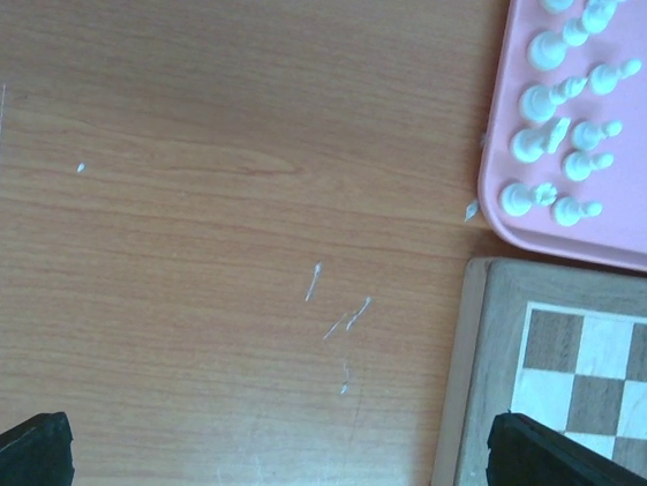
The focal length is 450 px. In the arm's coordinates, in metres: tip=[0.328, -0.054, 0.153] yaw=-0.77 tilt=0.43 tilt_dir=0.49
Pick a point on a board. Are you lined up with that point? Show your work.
Board: at (551, 346)
Spot straight below the gripper: (242, 339)
Error right in the image ≈ 0.156 m
Error up in the image ≈ -0.005 m
Image right, in the arm's axes = (cos(yaw), sin(yaw)) = (cos(-0.77), sin(-0.77)) = (0.718, -0.696)
Image up, in the arm's axes = (-sin(yaw), cos(yaw)) = (0.696, 0.718)
Move = error right × image right + error up × image up = 0.156 × (0.718, -0.696) + (-0.005) × (0.696, 0.718) = (0.109, -0.112) m
New position = tip + move = (0.328, -0.054) + (0.109, -0.112) = (0.437, -0.166) m
Distance to move = √(0.109² + (-0.112)²) = 0.156 m
Lined up (within 0.02 m)? 0.156 ≥ 0.02, so no
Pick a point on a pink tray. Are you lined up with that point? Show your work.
Pink tray: at (616, 237)
Spot straight below the gripper: (242, 339)
Error right in the image ≈ 0.213 m
Error up in the image ≈ 0.053 m
Image right, in the arm's axes = (cos(yaw), sin(yaw)) = (cos(-0.77), sin(-0.77)) = (0.718, -0.696)
Image up, in the arm's axes = (-sin(yaw), cos(yaw)) = (0.696, 0.718)
Move = error right × image right + error up × image up = 0.213 × (0.718, -0.696) + 0.053 × (0.696, 0.718) = (0.190, -0.110) m
New position = tip + move = (0.328, -0.054) + (0.190, -0.110) = (0.518, -0.164) m
Distance to move = √(0.190² + (-0.110)²) = 0.220 m
Lined up (within 0.02 m)? 0.220 ≥ 0.02, so no
